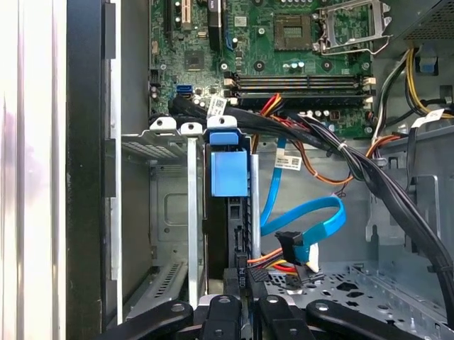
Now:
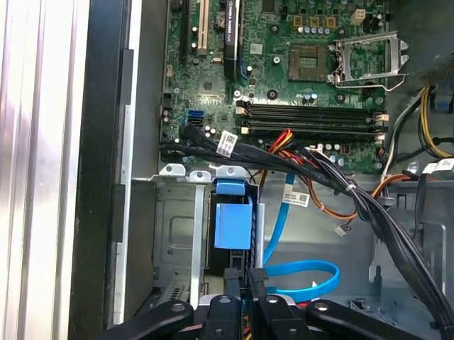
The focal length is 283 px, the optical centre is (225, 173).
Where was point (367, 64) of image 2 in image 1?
[351, 31]
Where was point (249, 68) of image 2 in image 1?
[234, 40]
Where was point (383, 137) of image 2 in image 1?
[371, 99]
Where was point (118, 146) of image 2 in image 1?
[105, 100]
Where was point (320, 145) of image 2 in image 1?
[309, 112]
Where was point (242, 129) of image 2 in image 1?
[232, 99]
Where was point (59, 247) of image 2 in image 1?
[53, 233]
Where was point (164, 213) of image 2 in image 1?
[159, 191]
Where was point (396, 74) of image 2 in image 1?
[380, 36]
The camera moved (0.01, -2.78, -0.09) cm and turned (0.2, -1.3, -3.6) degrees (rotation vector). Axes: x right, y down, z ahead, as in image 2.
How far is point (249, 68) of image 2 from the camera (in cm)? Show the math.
In image 1: (234, 40)
Lens distortion: small
Without the rotation = (234, 40) rotated by (-0.2, 1.3, 3.6) degrees = (249, 42)
Parallax in y = 42 - 68 = -26 px
Pixels from centre = 42 - 173 = -131 px
Depth = (focal length * move down - pixels from centre * move ahead) / parallax = (283 * (-2.78) - (-131) * (-0.09)) / (-26) = (-786.74 - 11.79) / (-26) = -798.53 / (-26) = 30.7 cm
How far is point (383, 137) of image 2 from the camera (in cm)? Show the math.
In image 1: (371, 99)
Lens distortion: small
Without the rotation = (371, 99) rotated by (-0.2, 1.3, 3.6) degrees = (383, 109)
Parallax in y = 109 - 137 = -28 px
Pixels from centre = 109 - 173 = -64 px
Depth = (focal length * move down - pixels from centre * move ahead) / parallax = (283 * (-2.78) - (-64) * (-0.09)) / (-28) = (-786.74 - 5.76) / (-28) = -792.5 / (-28) = 28.3 cm
